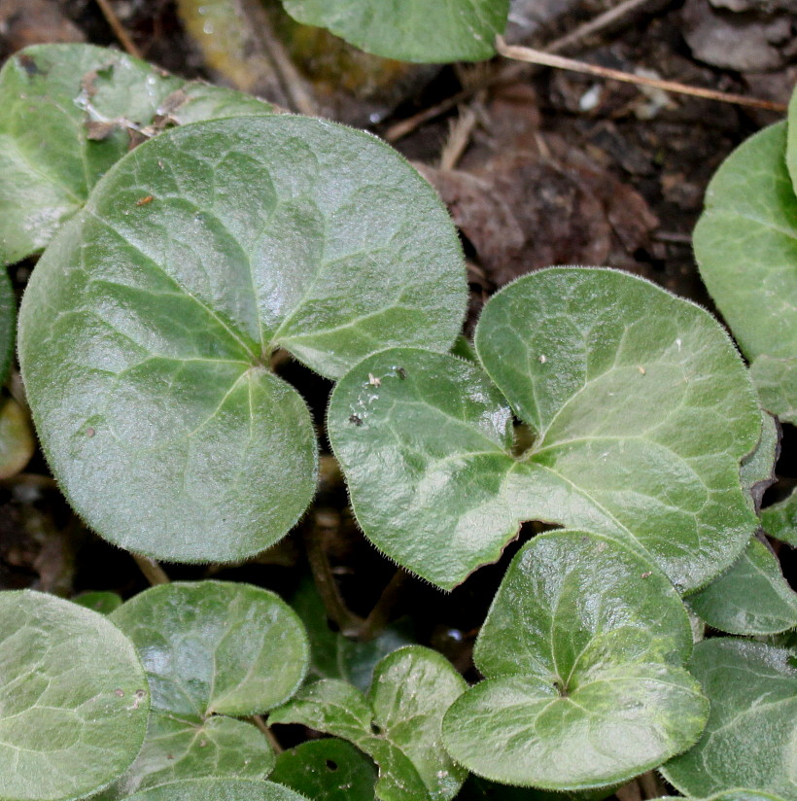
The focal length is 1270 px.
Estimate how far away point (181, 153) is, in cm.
19.6
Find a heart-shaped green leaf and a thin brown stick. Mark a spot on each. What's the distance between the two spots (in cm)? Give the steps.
Heart-shaped green leaf: at (218, 323), depth ≈ 19.5 cm
Thin brown stick: at (628, 77), depth ≈ 25.0 cm
Offset across the image ≈ 8.9 cm
Depth offset = 25.0 − 19.5 = 5.5 cm
Total distance = √(offset across the image² + depth offset²) = √(8.9² + 5.5²) = 10.5 cm
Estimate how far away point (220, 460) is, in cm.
19.0
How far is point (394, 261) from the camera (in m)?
0.197
